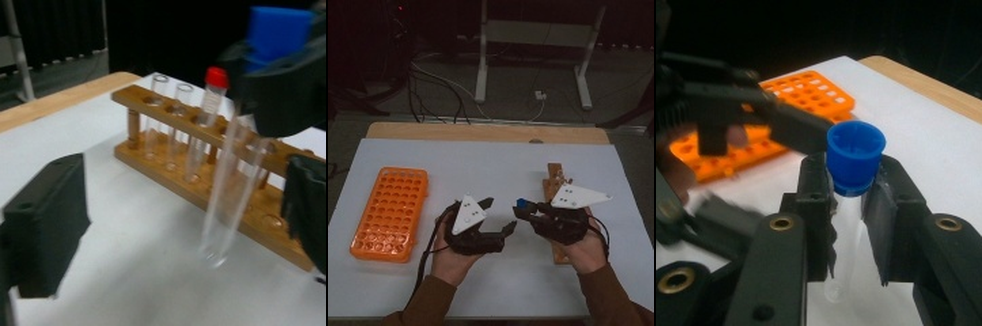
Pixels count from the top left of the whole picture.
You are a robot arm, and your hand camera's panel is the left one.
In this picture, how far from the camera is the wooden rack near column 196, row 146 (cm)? around 28.5 cm
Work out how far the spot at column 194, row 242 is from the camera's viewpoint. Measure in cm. around 26.7 cm
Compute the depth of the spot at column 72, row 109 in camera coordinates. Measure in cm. around 45.8 cm
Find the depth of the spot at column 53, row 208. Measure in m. around 0.075 m
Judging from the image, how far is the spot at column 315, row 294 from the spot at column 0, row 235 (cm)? around 24.6 cm
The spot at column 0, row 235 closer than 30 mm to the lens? no
